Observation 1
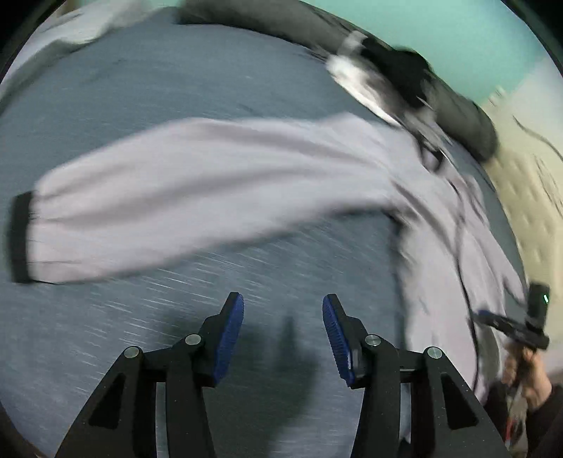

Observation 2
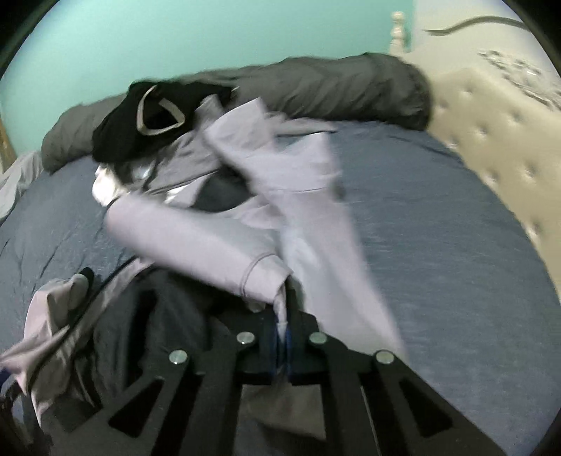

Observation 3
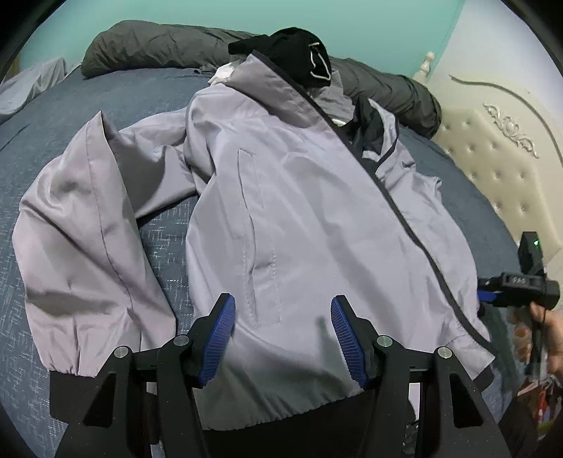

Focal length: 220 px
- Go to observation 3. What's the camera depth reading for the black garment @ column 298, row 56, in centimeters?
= 39.3
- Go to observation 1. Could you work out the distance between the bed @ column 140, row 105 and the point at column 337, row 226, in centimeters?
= 32.1
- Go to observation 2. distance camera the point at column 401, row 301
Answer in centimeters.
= 22.8
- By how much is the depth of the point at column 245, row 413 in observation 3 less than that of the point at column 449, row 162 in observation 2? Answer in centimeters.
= 33.7
